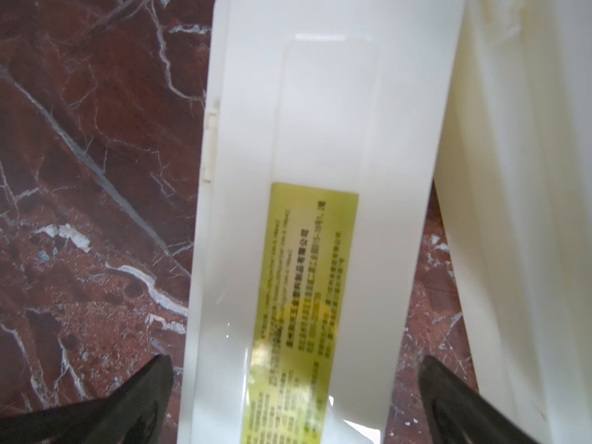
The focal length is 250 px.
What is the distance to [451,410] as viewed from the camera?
7.6 centimetres

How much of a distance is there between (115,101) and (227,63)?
160 millimetres

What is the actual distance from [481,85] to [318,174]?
68 millimetres

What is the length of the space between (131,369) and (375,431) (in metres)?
0.217

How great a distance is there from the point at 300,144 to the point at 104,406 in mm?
92

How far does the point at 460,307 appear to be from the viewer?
175 millimetres

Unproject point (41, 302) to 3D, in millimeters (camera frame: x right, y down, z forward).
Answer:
(-228, 68, 219)

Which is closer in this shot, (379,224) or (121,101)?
(379,224)

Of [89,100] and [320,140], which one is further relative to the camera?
[89,100]

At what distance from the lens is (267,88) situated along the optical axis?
86mm

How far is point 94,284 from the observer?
210 millimetres

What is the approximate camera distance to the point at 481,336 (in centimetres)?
17.2

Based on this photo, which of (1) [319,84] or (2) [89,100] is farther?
(2) [89,100]

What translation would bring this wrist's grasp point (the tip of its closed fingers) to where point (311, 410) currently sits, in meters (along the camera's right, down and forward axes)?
(0.007, 0.014, -0.003)

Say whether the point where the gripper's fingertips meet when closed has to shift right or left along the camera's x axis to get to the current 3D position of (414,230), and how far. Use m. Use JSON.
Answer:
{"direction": "right", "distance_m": 0.039}

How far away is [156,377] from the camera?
0.276 feet

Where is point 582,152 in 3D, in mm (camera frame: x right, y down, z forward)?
(90, -20, 80)

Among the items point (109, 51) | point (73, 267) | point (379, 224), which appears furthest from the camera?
point (73, 267)

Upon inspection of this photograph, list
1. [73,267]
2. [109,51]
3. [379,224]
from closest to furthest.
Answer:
[379,224] < [109,51] < [73,267]

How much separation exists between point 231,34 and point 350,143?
5.5 centimetres

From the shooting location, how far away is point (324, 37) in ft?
0.272

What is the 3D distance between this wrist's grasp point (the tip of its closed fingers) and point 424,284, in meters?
0.122

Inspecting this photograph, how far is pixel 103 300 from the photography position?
0.211 m

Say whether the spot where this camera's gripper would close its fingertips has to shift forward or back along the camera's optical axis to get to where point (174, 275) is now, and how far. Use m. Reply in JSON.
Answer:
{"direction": "forward", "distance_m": 0.105}

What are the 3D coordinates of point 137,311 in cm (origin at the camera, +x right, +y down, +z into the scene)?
(-13.3, 7.0, 20.7)

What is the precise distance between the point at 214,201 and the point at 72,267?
0.206 m

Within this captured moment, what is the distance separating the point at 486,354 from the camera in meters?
0.172
